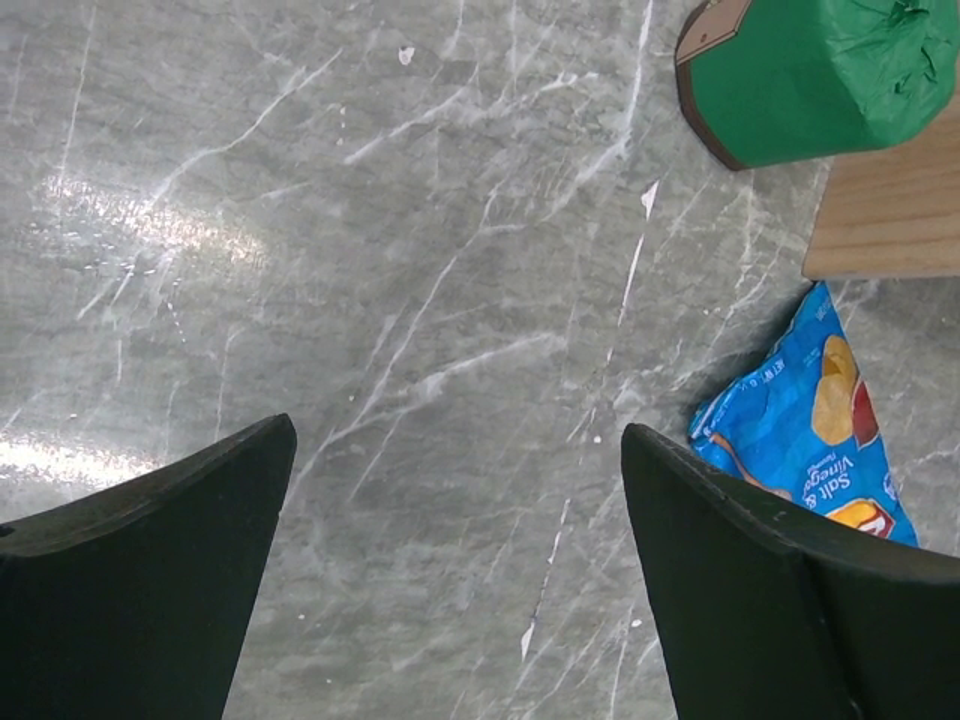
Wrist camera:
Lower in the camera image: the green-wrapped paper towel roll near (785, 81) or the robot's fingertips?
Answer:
The robot's fingertips.
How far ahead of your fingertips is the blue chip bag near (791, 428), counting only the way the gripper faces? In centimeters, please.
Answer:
14.0 cm.
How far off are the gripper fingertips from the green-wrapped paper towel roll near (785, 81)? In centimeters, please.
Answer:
29.5 cm.
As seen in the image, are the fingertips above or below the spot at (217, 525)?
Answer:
Above.
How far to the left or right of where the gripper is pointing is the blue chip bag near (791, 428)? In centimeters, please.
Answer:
Right: 21.7 cm.
